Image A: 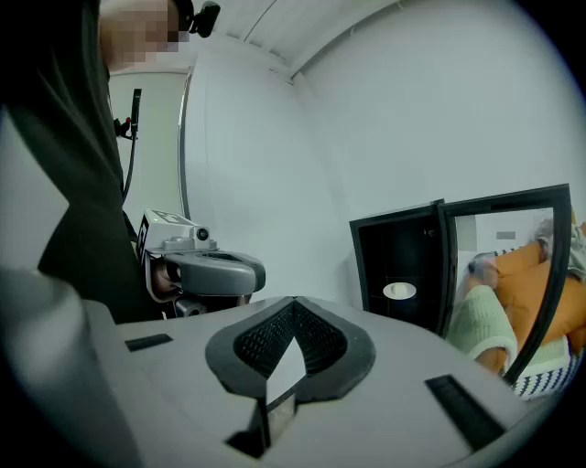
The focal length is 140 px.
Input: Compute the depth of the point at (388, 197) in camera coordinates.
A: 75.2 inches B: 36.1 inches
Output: B
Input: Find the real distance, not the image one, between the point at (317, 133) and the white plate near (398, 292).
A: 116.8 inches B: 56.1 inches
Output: B
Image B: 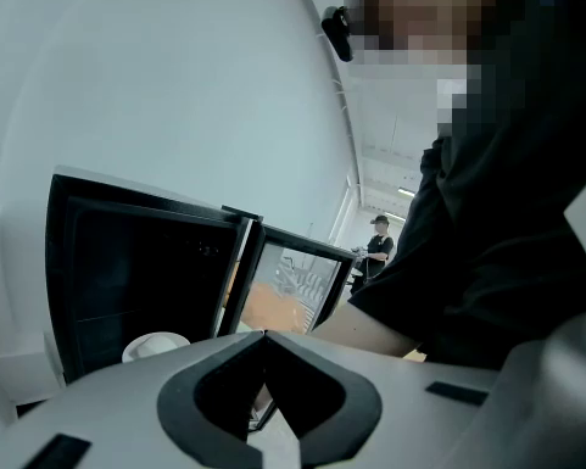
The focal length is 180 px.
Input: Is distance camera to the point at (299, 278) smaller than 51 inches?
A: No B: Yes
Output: B
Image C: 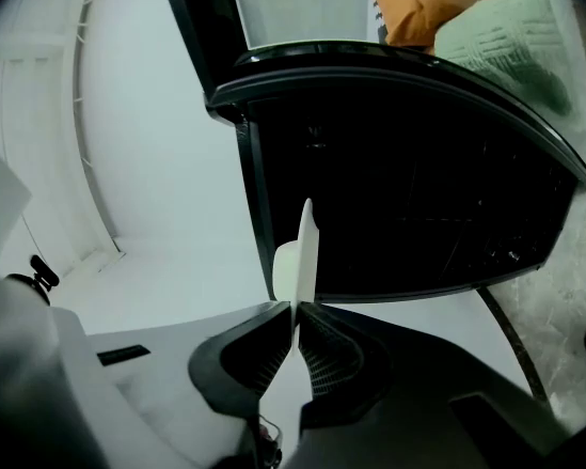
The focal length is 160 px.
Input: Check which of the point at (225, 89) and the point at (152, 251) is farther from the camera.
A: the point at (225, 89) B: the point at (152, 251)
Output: B
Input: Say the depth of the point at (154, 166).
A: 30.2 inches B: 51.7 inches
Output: A
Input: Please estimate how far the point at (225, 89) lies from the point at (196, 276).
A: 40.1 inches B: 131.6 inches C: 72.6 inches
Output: A
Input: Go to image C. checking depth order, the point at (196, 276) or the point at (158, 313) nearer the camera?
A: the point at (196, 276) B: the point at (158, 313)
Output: B
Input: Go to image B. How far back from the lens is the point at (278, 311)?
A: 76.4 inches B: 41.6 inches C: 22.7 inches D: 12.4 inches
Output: C
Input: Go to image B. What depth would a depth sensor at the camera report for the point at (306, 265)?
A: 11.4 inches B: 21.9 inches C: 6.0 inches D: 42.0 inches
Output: B
